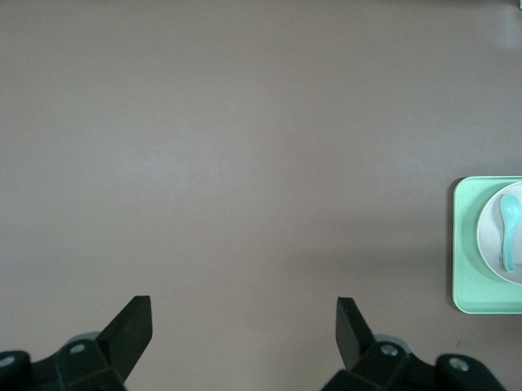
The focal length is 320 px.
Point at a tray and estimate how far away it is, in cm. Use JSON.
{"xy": [466, 245], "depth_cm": 61.0}
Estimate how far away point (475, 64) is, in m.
0.605
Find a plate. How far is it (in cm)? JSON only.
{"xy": [489, 236], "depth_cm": 60.2}
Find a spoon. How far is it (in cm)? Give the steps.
Pixel: (510, 229)
Edge pixels: (510, 193), (510, 272)
Size in pixels = 272 - 193 = 79 px
Physical size ~ 15.1 cm
Depth = focal length * physical size / size in pixels = 320 * 15.1 / 79 = 61.2 cm
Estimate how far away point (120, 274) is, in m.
0.634
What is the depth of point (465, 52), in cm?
60.5
